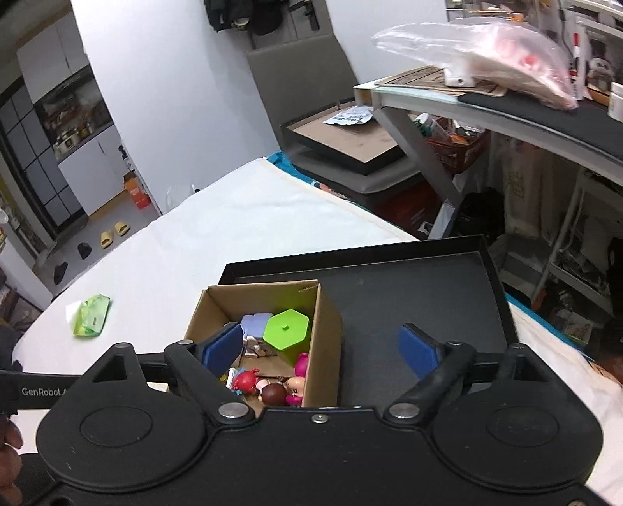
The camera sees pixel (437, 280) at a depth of 14.7 in.
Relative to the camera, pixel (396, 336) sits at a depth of 13.2 in.
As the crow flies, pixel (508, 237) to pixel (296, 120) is 28.7 in.
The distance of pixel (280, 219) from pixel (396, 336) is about 13.2 in.
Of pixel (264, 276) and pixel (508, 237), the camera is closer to pixel (264, 276).
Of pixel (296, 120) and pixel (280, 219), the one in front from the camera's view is pixel (280, 219).
